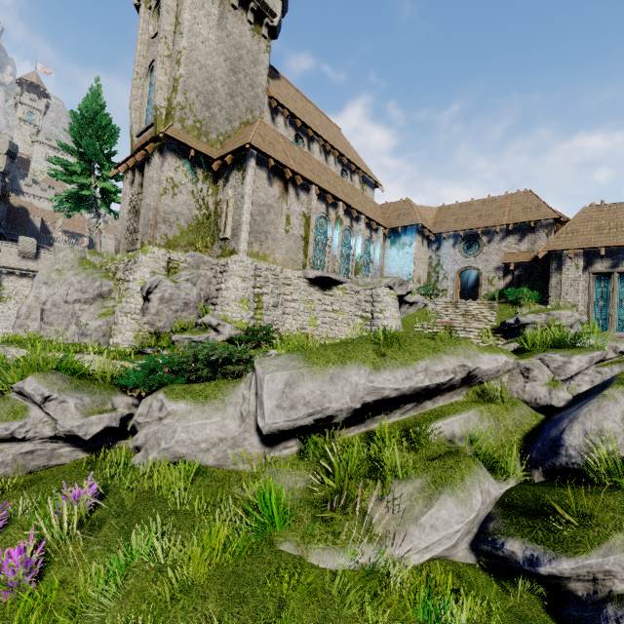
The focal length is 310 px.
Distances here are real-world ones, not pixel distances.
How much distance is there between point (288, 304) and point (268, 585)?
47.4 feet

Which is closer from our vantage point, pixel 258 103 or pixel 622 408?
pixel 622 408

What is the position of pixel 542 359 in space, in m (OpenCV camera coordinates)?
(6.15, 1.26, 8.32)

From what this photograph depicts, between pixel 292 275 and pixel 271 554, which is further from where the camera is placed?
pixel 292 275

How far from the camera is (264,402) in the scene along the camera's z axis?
6.46 m

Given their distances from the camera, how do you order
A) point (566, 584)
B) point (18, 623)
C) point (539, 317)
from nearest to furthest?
1. point (18, 623)
2. point (566, 584)
3. point (539, 317)

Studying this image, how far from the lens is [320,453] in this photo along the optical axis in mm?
6828

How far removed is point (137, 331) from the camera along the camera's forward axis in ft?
46.0

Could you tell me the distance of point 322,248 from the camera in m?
21.0

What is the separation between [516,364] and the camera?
8328mm

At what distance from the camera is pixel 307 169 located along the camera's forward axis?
20312 mm

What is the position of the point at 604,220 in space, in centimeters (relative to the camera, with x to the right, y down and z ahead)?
(1781, -554, 1897)

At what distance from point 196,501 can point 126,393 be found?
3.77 m

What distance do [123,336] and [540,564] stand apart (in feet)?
49.7

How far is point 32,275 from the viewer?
34.8 m

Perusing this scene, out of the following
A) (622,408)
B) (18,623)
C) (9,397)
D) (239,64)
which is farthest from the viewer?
(239,64)

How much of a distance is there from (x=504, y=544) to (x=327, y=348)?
4776 millimetres

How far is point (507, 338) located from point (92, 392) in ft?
61.1

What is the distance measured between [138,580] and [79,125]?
2848 centimetres

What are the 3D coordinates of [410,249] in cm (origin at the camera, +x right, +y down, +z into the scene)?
(828, -526, 2609)

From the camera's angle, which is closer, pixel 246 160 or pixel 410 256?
pixel 246 160

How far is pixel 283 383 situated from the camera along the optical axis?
664cm

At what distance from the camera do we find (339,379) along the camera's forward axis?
6742 millimetres
